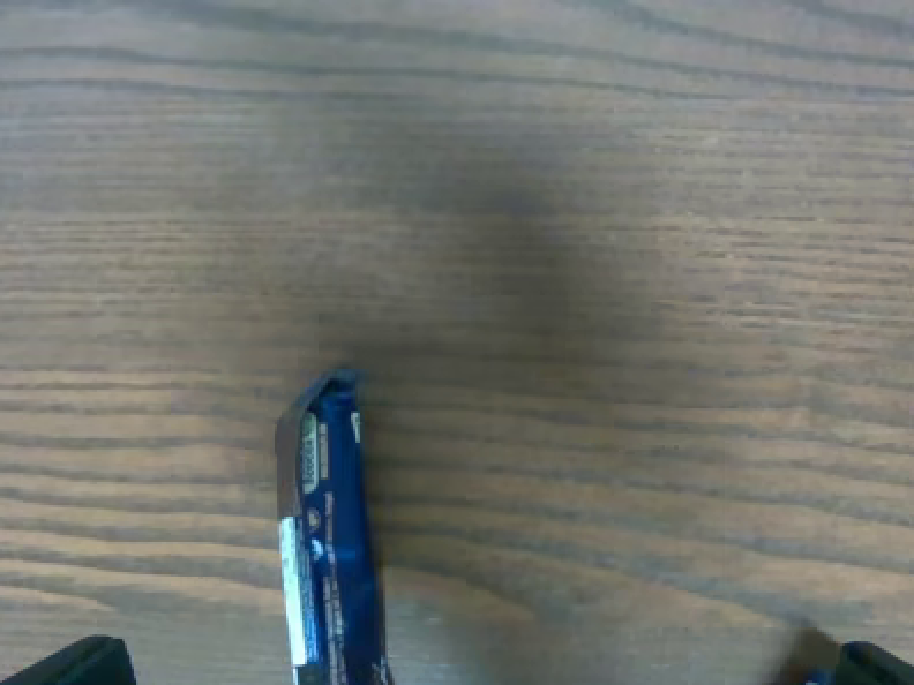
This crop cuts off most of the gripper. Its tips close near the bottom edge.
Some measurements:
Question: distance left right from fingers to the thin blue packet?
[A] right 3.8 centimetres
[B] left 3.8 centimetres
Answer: [B] left 3.8 centimetres

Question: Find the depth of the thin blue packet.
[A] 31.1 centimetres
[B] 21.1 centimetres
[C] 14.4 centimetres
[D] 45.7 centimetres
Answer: [B] 21.1 centimetres

